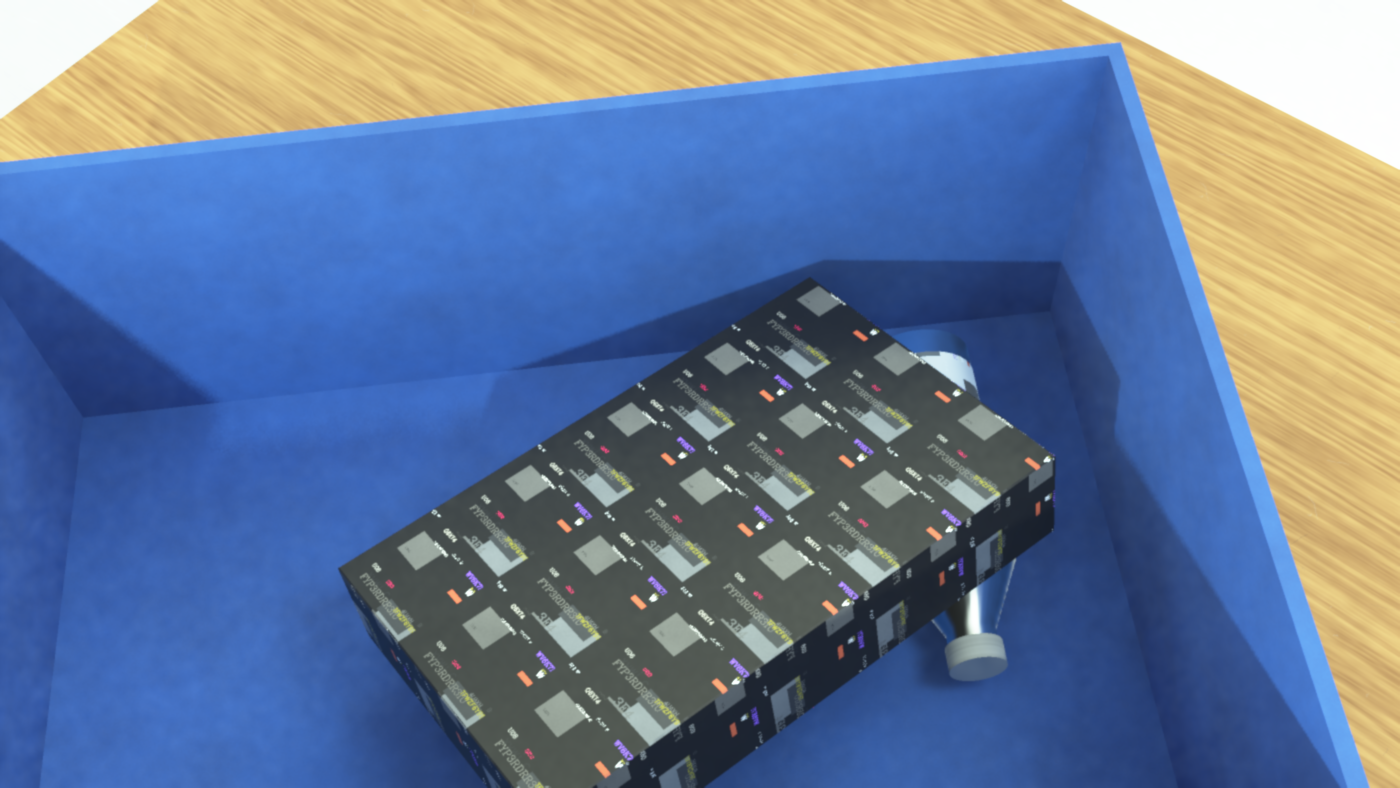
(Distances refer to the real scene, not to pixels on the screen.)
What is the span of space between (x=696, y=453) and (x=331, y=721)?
0.804ft

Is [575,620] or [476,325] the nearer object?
[575,620]

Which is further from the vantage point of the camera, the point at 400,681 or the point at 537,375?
the point at 537,375

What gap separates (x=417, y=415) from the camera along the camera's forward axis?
979mm

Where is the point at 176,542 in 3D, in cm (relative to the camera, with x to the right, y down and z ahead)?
(-29.8, 8.4, 94.0)

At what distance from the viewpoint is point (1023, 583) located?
90.3cm

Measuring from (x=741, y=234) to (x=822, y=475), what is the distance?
16.3 centimetres

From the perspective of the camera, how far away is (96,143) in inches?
43.78

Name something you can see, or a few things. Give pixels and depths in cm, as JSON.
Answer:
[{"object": "box", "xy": [702, 554], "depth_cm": 78.7}]

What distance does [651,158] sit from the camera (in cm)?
84.7

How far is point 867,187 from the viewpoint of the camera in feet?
2.900

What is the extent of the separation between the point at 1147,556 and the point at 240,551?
497 millimetres

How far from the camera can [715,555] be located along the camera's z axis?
0.785m

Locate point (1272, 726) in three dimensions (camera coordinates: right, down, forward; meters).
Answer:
(0.238, 0.138, 0.688)

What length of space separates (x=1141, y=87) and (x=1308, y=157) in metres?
0.116

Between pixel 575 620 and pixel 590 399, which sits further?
pixel 590 399

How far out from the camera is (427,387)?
990 mm

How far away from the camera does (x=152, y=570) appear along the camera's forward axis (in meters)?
0.931
